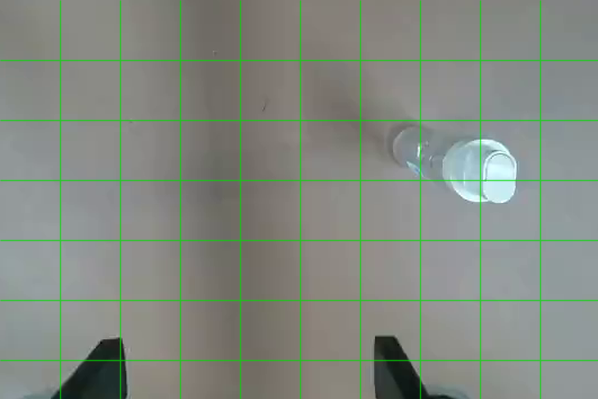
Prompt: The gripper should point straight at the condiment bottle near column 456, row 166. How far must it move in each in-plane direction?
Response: right 17.7 centimetres, then up 4.5 centimetres

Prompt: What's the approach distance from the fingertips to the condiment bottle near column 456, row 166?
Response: approx. 26.3 centimetres

